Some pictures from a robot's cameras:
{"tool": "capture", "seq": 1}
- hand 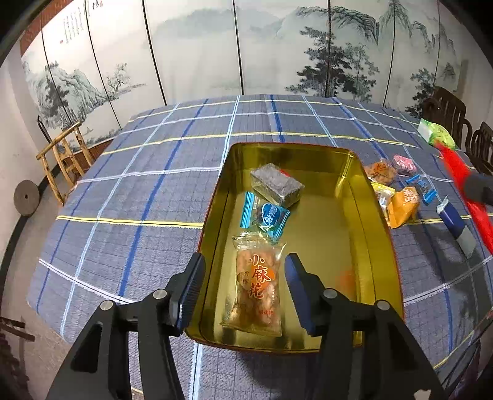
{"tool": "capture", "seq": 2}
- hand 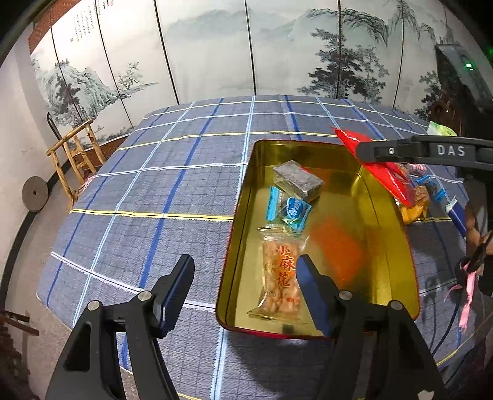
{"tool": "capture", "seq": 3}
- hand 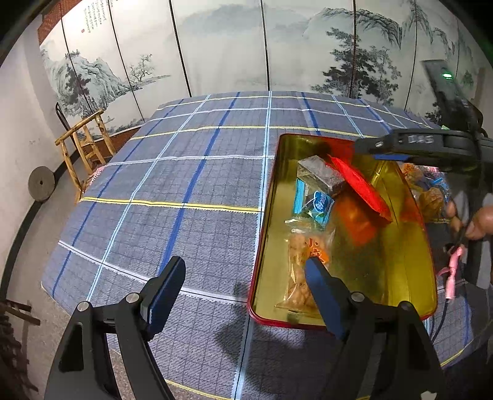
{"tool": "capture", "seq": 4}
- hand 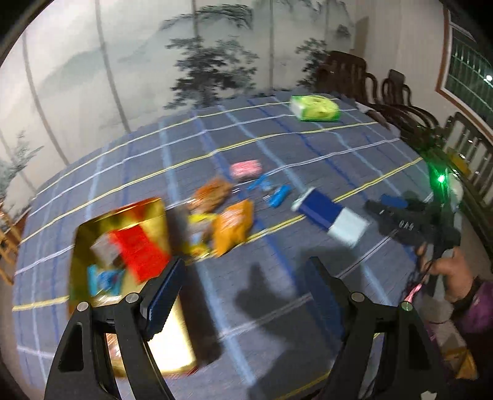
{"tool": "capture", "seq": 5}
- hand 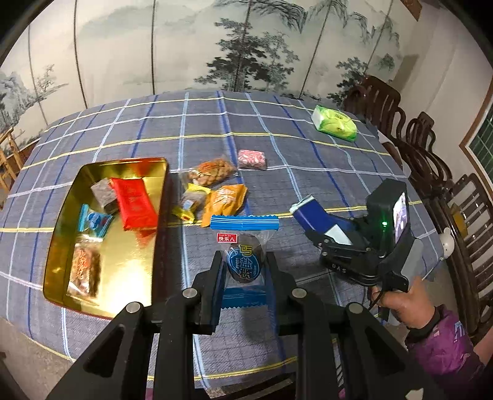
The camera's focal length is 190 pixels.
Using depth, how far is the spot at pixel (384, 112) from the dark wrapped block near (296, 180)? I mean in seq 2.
21.6 inches.
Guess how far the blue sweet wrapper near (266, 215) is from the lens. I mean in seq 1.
7.8 inches.
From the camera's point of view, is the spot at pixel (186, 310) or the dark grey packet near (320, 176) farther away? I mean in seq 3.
The dark grey packet near (320, 176).
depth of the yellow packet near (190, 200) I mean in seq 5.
10.5 inches.
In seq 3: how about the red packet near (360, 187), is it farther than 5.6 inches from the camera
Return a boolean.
True
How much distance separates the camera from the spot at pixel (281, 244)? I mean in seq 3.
7.8 inches.
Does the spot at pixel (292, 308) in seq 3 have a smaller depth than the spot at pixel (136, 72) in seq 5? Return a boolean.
True
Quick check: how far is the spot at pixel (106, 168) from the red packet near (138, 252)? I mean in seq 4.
13.1 inches.
